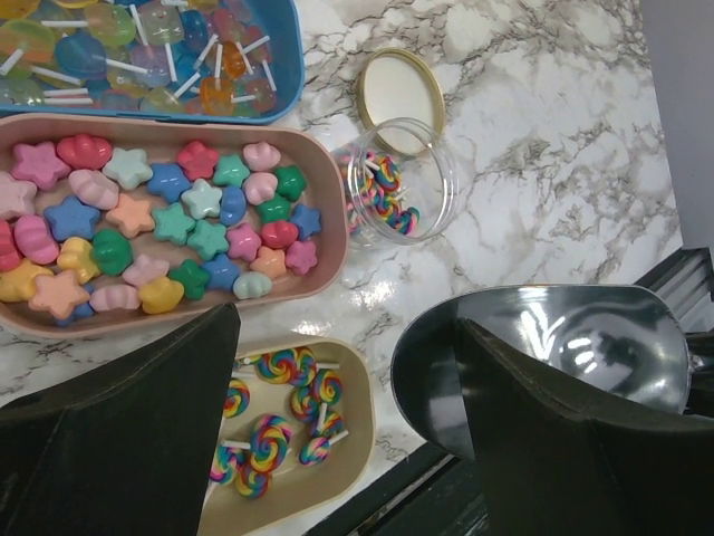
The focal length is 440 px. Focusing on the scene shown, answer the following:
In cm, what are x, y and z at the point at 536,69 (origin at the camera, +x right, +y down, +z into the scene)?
(19.1, -22.1, 47.0)

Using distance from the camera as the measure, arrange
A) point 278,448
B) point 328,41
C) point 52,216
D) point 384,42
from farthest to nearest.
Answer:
1. point 384,42
2. point 328,41
3. point 278,448
4. point 52,216

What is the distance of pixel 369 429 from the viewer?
11.35 inches

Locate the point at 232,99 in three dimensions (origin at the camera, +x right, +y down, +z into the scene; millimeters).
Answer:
(-76, -103, 259)

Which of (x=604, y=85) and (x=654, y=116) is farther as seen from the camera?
(x=654, y=116)

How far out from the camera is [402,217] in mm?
339

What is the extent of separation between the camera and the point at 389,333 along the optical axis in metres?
0.35

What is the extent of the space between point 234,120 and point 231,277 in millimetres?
90

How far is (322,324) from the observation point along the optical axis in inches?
12.48

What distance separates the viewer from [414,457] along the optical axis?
0.36m

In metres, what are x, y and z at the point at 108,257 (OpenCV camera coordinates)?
(-0.129, -0.008, 0.222)

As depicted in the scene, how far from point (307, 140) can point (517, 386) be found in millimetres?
215

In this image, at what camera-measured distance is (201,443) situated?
113 millimetres

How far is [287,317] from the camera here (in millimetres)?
302

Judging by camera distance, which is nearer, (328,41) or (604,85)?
(328,41)

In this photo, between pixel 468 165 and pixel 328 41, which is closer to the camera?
pixel 328 41

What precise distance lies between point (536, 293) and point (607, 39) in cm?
57.3

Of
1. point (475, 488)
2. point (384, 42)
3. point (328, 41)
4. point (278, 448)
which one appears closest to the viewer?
point (278, 448)

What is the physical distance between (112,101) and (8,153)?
56mm

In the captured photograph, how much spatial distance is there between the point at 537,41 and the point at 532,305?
437 millimetres

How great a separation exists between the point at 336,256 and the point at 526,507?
211mm

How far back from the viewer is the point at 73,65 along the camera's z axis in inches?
8.55

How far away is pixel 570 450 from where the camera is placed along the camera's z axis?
0.07 metres
